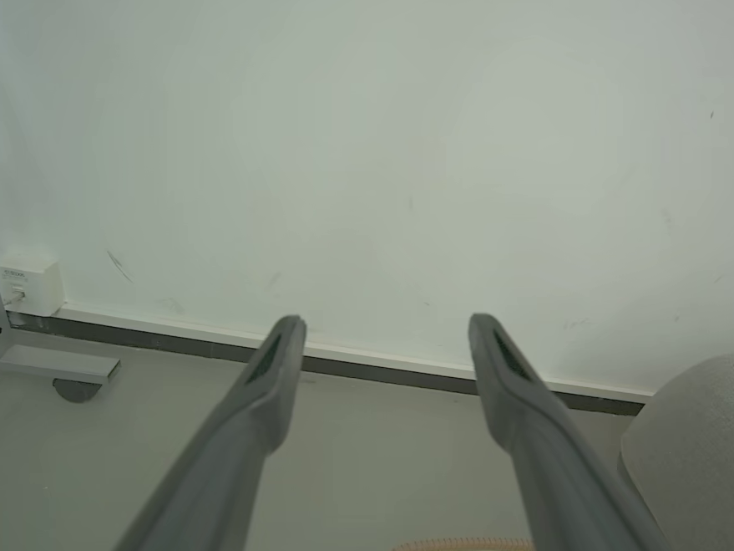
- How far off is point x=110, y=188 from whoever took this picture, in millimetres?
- Its depth is about 641 millimetres.
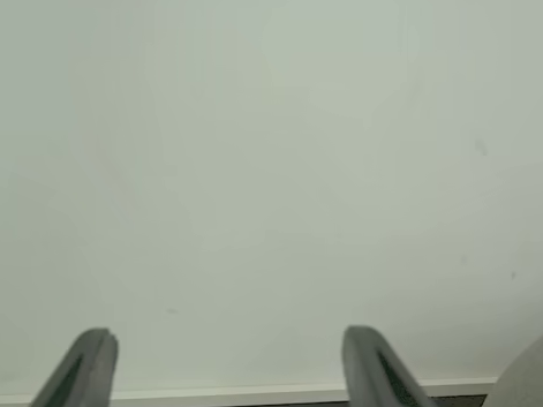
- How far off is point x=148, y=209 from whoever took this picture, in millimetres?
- Its depth is about 630 millimetres.
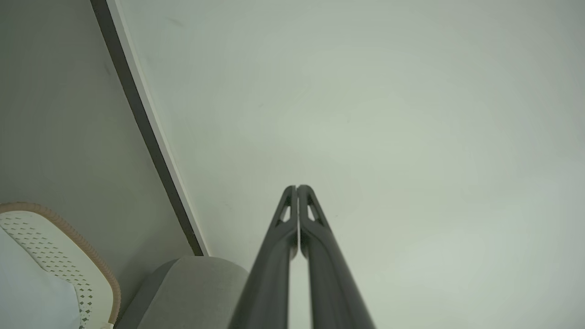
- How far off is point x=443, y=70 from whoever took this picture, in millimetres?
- Its depth is about 542 millimetres.
